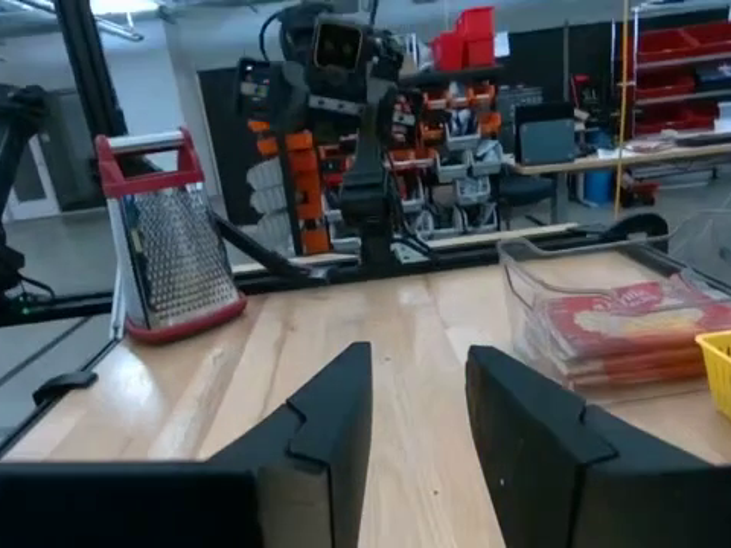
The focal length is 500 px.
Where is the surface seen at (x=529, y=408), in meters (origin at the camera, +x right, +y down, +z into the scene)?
(0.024, 0.020, 0.073)

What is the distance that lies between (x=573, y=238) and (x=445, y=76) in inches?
73.36

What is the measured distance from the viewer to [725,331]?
0.371 metres

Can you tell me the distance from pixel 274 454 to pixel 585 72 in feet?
13.024

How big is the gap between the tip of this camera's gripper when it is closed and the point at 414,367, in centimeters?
33.4

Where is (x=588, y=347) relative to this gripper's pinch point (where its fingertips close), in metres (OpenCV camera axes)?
(0.170, 0.041, 0.288)

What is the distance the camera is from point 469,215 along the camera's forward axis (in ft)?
7.855

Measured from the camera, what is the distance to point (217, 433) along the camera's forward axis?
377 mm

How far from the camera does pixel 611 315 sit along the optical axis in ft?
1.339

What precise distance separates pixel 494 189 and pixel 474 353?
2415 millimetres

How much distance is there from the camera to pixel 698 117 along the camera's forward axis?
2.908 meters

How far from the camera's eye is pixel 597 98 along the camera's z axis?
3.307 metres

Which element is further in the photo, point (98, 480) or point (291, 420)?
point (291, 420)

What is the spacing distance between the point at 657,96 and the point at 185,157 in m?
3.181

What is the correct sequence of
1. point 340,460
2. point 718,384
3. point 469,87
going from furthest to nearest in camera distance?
point 469,87 → point 718,384 → point 340,460

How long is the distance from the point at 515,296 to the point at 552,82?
3503 mm

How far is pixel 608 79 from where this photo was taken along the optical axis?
10.901 ft

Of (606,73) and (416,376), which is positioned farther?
(606,73)

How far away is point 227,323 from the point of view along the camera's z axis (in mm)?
577

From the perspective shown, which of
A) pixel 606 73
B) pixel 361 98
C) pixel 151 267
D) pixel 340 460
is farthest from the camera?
pixel 606 73

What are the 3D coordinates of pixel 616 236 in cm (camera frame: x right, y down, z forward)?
(37.9, -5.6, 74.1)

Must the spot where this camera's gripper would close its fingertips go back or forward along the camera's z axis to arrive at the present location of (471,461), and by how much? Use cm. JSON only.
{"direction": "forward", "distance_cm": 21.3}

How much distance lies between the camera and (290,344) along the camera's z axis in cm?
49.7

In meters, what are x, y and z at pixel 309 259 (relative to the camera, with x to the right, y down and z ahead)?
(-0.084, -0.022, 0.748)

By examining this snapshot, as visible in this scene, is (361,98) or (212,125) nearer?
(361,98)

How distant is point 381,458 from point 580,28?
12.637 feet

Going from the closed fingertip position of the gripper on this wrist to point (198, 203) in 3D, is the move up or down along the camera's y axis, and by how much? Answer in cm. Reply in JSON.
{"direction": "up", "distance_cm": 10.9}
